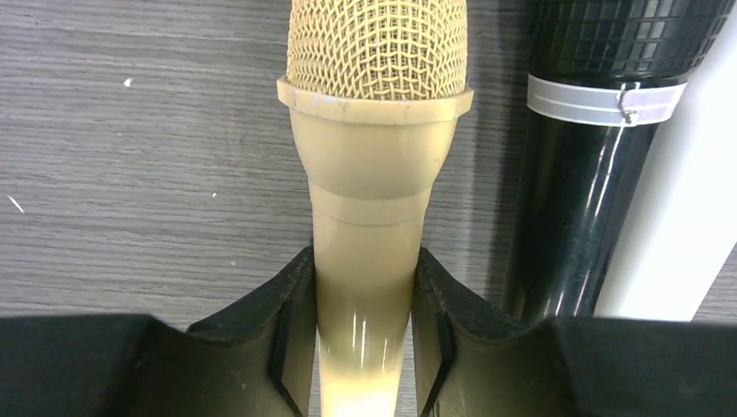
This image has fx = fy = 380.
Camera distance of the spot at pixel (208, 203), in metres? Approx. 0.141 m
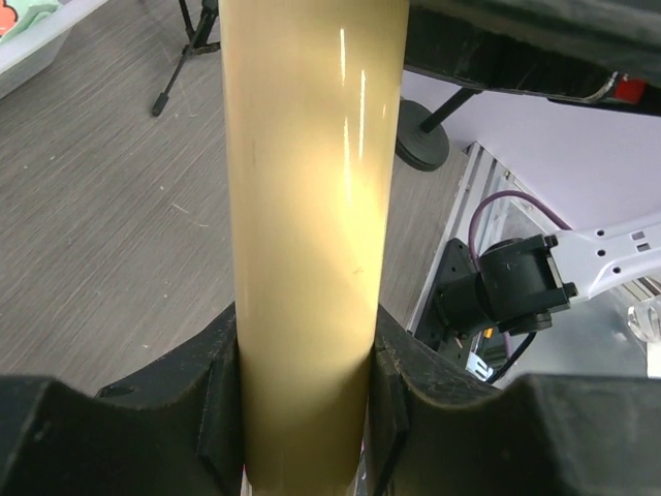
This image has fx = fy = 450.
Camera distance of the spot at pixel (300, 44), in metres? Approx. 0.067 m
